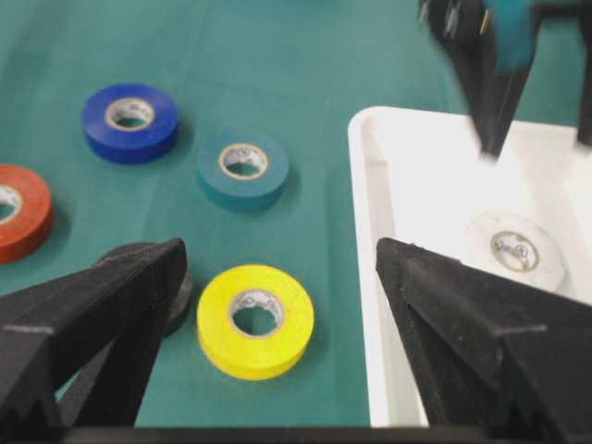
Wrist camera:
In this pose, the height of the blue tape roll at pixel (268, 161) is 0.7 inches.
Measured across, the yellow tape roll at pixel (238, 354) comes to 2.9 inches.
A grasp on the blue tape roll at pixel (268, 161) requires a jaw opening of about 2.7 inches.
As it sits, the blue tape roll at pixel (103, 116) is 0.7 inches tall.
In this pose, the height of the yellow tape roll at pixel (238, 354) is 0.7 inches.
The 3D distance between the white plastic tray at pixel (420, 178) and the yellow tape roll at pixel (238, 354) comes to 9.0 inches.
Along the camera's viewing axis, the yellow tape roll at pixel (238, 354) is 14.3 inches out.
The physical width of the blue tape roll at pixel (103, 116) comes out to 2.8 inches.
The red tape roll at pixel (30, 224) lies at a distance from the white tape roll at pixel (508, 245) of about 13.5 inches.
